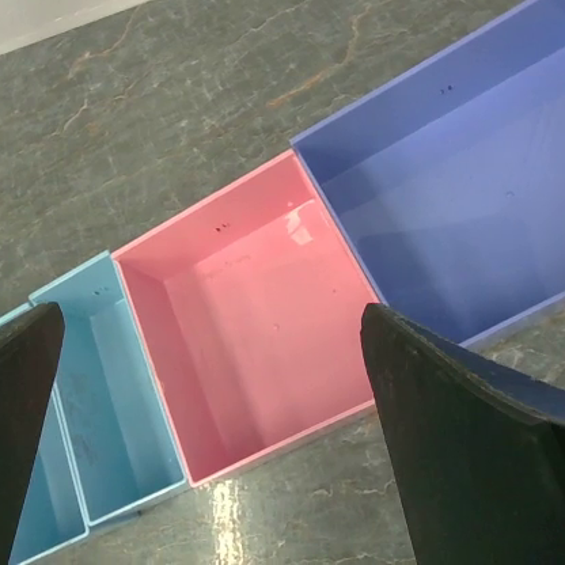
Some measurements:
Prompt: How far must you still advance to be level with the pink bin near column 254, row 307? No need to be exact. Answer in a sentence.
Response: Along the gripper's pointing direction, the pink bin near column 254, row 307 lies ahead of the fingertips by 144 millimetres.

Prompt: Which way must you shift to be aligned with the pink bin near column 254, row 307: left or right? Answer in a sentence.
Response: Relative to the gripper, the pink bin near column 254, row 307 is on the right.

